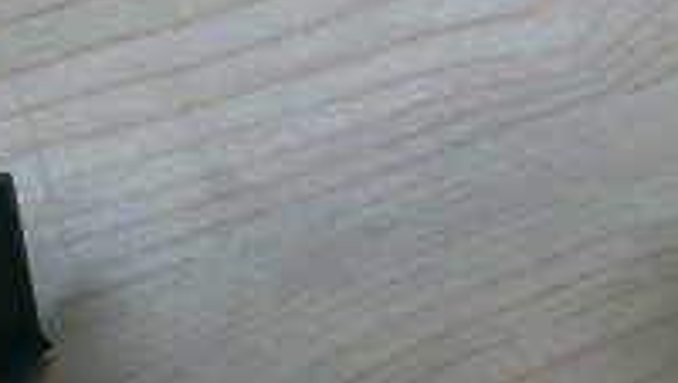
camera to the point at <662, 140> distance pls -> 141 millimetres
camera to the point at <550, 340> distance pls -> 129 millimetres
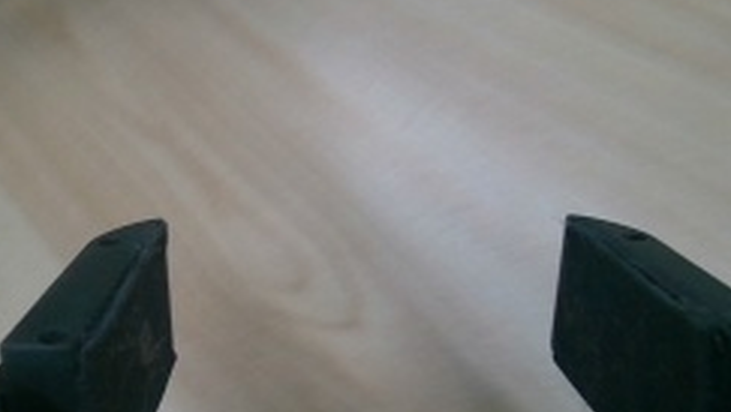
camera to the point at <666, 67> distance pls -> 162 millimetres
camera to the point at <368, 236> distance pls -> 141 millimetres
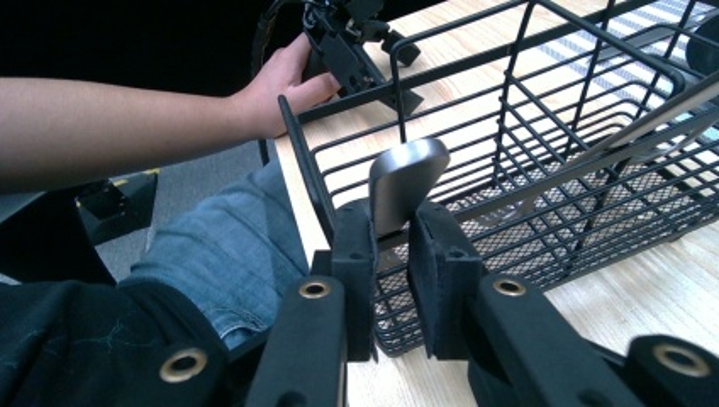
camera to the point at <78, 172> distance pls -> 307 millimetres
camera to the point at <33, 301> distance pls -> 265 millimetres
